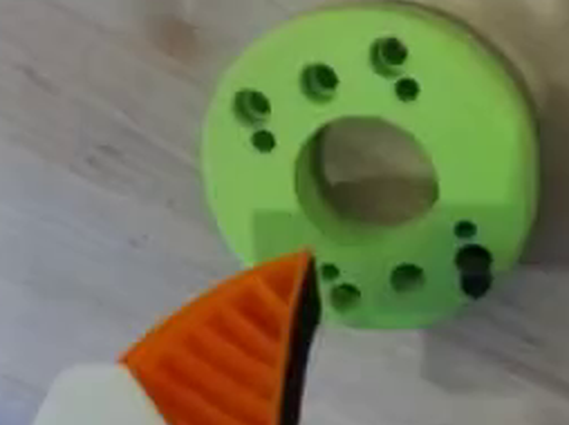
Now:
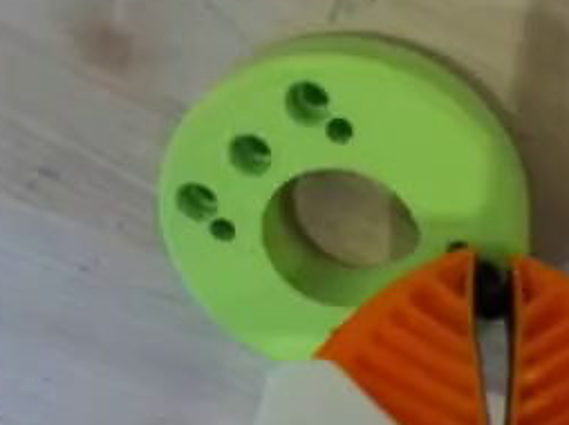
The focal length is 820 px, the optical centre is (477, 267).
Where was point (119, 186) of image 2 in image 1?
[174, 164]
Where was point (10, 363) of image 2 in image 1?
[54, 335]
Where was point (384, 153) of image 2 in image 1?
[423, 125]
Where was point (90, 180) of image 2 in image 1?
[147, 157]
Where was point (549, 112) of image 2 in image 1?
out of view
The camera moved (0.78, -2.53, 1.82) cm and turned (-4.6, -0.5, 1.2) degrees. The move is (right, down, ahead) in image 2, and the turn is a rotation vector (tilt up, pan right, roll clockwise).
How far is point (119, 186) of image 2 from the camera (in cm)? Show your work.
In image 1: (174, 164)
Lens distortion: small
Corrected for the turn = (174, 164) rotated by (4.6, 0.5, -1.2) degrees = (175, 103)
Shift in y = 103 - 186 = -83 px
Pixels from centre = 103 - 267 = -164 px
Depth = (focal length * move down - pixels from centre * move ahead) / shift = (820 * (-2.53) - (-164) * 1.82) / (-83) = (-2074.6 - (-298.48)) / (-83) = -1776.12 / (-83) = 21.4 cm
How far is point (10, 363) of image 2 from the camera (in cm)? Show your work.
In image 1: (54, 335)
Lens distortion: small
Corrected for the turn = (54, 335) rotated by (4.6, 0.5, -1.2) degrees = (65, 278)
Shift in y = 278 - 363 = -85 px
Pixels from centre = 278 - 267 = 11 px
Depth = (focal length * move down - pixels from centre * move ahead) / shift = (820 * (-2.53) - 11 * 1.82) / (-85) = (-2074.6 - 20.02) / (-85) = -2094.62 / (-85) = 24.6 cm
